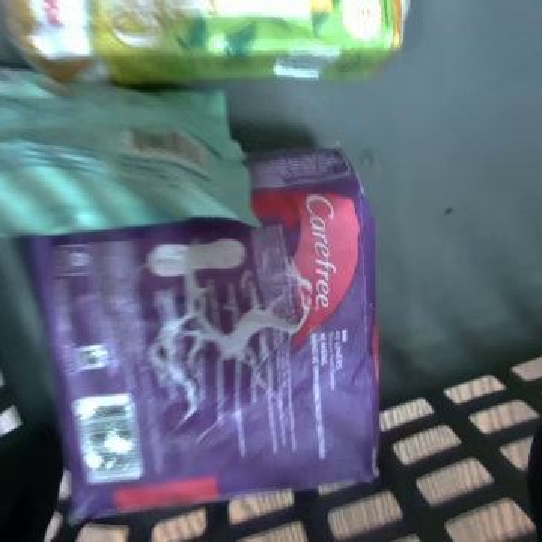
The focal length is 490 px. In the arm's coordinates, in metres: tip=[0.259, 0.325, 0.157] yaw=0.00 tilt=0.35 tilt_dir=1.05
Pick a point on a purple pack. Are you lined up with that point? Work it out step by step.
Purple pack: pixel (211, 313)
Spot straight below the gripper: (246, 340)
Error right in the picture ≈ -0.011 m
Error up in the picture ≈ 0.010 m
Picture right, in the arm's axes = (cos(yaw), sin(yaw)) = (cos(0.00), sin(0.00)) = (1.000, 0.000)
Picture up, in the arm's axes = (-sin(yaw), cos(yaw)) = (0.000, 1.000)
Move = error right × picture right + error up × picture up = -0.011 × (1.000, 0.000) + 0.010 × (0.000, 1.000) = (-0.011, 0.010) m
New position = tip + move = (0.259, 0.325) + (-0.011, 0.010) = (0.248, 0.335) m
Length of the move = √((-0.011)² + 0.010²) = 0.015 m
Lined up (within 0.02 m)? 0.015 < 0.02, so yes
